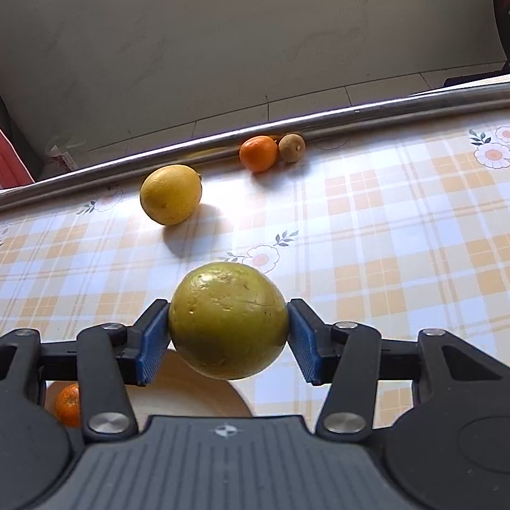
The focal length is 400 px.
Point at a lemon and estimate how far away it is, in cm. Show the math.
Position in the image: (171, 194)
Edges: (148, 216), (194, 170)
Size in the image = √((194 − 148)² + (216 − 170)²) = 65 px
True size ≈ 6.2 cm
Depth = focal length × true size / size in the image = 400 × 6.2 / 65 = 38.2 cm
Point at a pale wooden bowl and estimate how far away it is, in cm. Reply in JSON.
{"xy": [197, 397], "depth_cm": 24.7}
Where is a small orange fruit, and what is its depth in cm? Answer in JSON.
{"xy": [68, 405], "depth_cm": 24.2}
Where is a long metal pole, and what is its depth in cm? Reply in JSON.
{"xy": [283, 128], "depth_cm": 41.4}
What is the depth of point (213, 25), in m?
1.29
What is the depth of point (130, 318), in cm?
32.8
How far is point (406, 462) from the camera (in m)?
0.04
